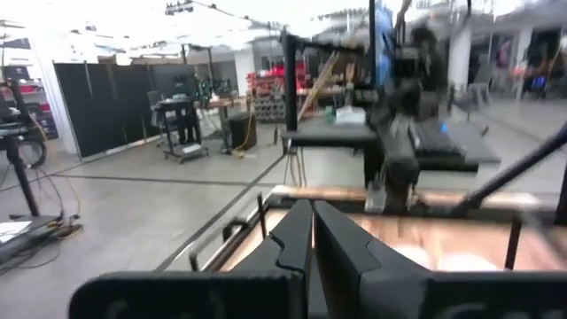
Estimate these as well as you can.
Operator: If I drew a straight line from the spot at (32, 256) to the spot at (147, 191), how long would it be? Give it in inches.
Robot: approximately 42.5 inches
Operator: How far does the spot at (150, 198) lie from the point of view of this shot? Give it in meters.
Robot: approximately 2.900 meters
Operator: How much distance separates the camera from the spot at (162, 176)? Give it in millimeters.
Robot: approximately 3431 millimeters
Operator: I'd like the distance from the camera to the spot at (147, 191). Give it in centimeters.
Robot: approximately 305.6 centimeters
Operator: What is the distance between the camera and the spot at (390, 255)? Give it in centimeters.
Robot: approximately 6.4 centimeters
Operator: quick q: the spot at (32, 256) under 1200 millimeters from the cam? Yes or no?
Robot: no
